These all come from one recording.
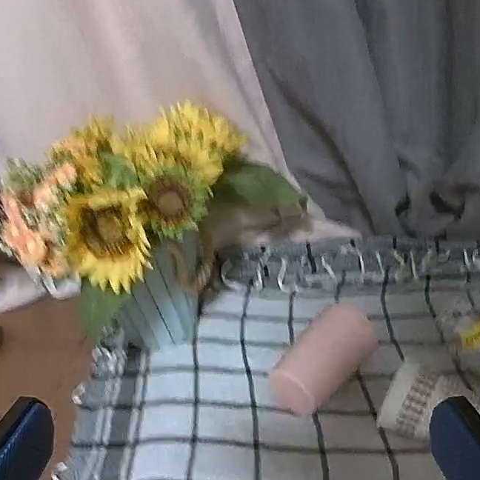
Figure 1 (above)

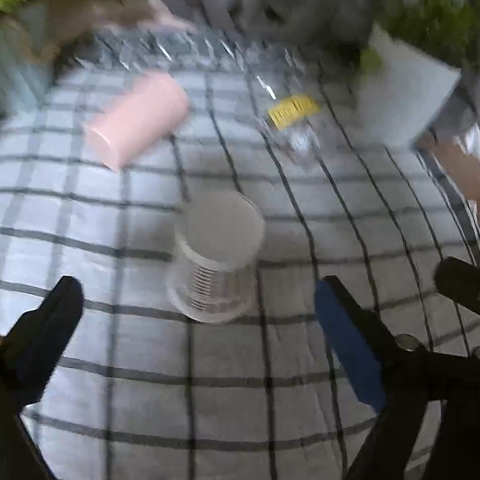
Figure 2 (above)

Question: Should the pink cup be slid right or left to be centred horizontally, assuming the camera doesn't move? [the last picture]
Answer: Right

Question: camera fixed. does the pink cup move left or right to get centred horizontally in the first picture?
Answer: Left

